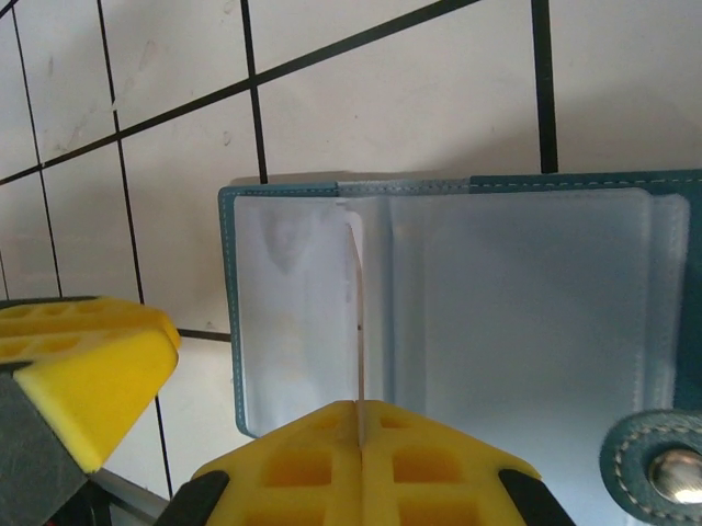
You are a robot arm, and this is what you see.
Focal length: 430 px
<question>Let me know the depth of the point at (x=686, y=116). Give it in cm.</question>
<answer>9.1</answer>
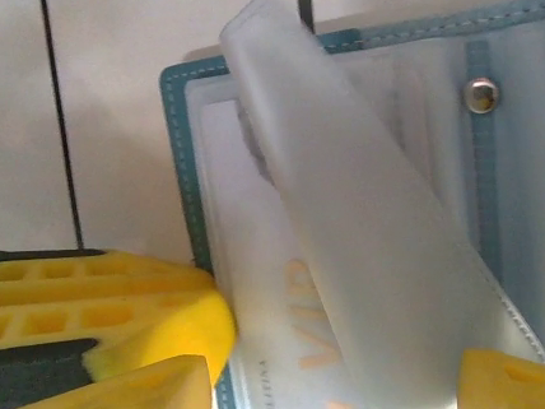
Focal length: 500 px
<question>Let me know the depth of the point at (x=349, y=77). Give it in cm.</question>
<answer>10.1</answer>
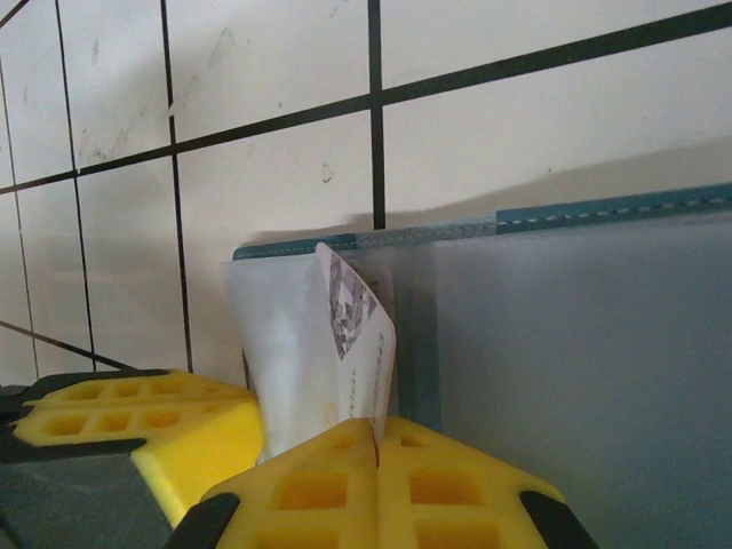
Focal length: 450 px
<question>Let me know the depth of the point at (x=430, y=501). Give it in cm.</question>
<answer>7.2</answer>
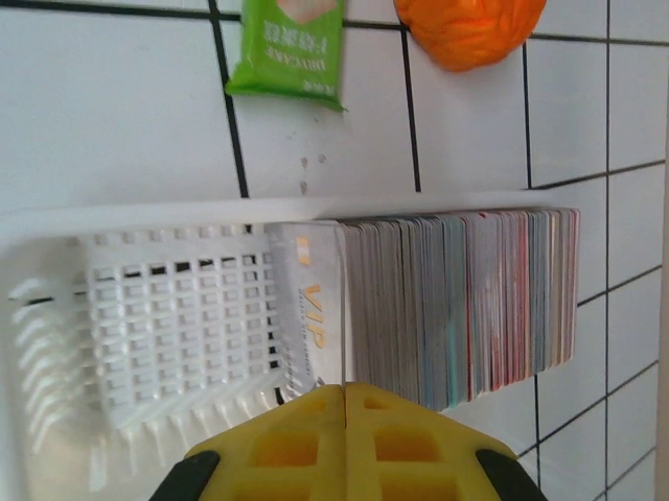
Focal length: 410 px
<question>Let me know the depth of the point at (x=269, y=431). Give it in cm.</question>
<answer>7.0</answer>
